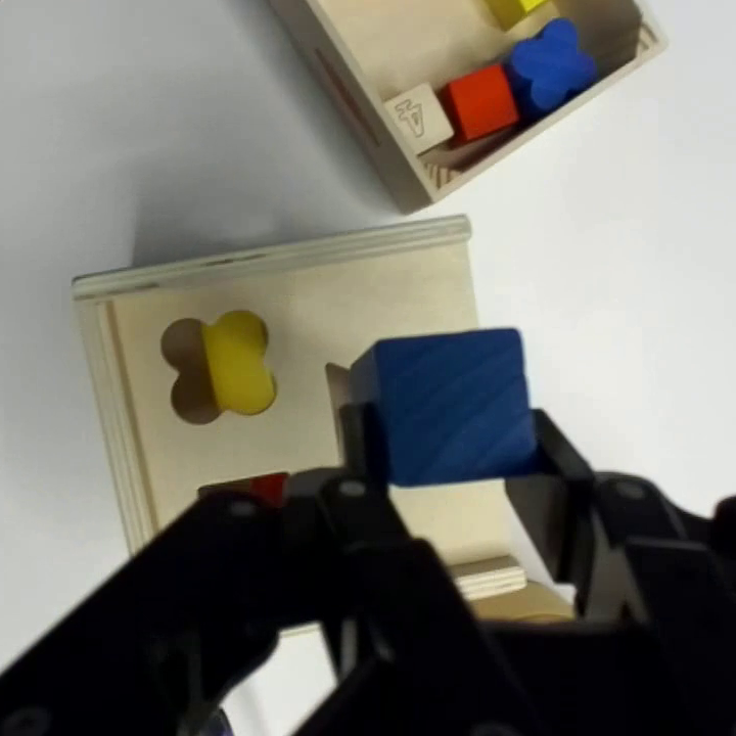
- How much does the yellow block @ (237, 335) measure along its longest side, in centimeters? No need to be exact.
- 4 cm
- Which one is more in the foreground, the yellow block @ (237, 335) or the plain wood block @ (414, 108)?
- The yellow block
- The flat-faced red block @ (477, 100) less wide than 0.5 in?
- No
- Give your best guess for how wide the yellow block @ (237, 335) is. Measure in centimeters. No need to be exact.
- 2 cm
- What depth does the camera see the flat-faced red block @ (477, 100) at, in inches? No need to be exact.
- 14 in
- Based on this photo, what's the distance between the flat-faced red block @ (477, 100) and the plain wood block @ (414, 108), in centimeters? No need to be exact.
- 3 cm
